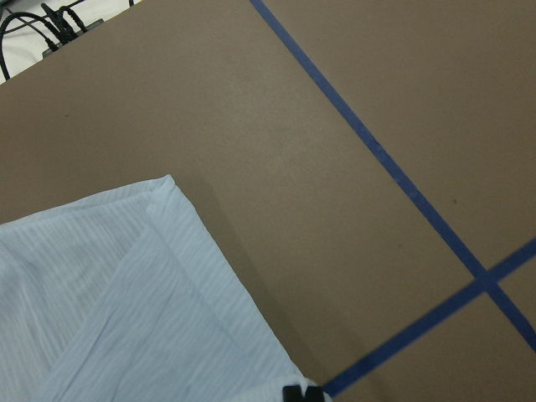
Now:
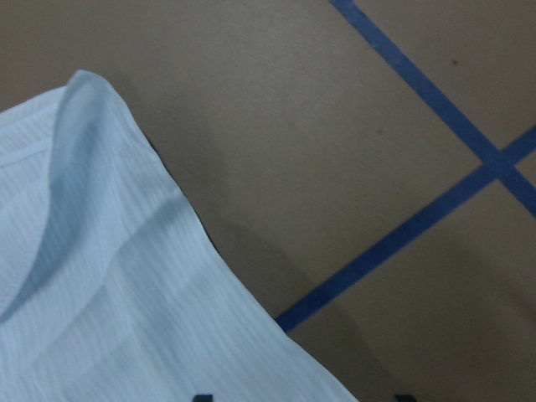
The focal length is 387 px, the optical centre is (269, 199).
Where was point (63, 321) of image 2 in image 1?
[131, 377]
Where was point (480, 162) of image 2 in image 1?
[473, 278]
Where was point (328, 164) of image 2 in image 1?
[361, 266]
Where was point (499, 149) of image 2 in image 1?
[486, 269]
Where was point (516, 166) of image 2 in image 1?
[498, 283]
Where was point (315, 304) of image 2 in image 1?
[347, 378]
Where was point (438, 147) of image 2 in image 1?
[443, 263]
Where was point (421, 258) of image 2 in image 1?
[430, 347]
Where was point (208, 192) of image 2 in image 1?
[264, 278]
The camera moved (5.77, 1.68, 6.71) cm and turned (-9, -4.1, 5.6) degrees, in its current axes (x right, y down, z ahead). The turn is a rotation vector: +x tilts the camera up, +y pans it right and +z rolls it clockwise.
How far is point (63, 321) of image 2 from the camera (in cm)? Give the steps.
Match in image 1: (131, 377)
Lens distortion: small
With the camera's turn undone = (131, 377) rotated by (9, 4.1, -5.6) degrees = (182, 315)
Parallax in x = 182 - 63 = 119 px
Pixels from centre = 182 - 269 = -87 px
Depth = (focal length * move right - pixels from centre * move ahead) / parallax = (387 * 5.77 - (-87) * 6.71) / 119 = (2232.99 - (-583.77)) / 119 = 2816.76 / 119 = 23.7 cm
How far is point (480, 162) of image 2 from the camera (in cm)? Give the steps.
Match in image 1: (473, 278)
Lens distortion: small
With the camera's turn undone = (473, 278) rotated by (9, 4.1, -5.6) degrees = (510, 196)
Parallax in y = 196 - 162 = 34 px
Pixels from centre = 196 - 199 = -3 px
Depth = (focal length * move down - pixels from centre * move ahead) / parallax = (387 * 1.68 - (-3) * 6.71) / 34 = (650.16 - (-20.13)) / 34 = 670.29 / 34 = 19.7 cm
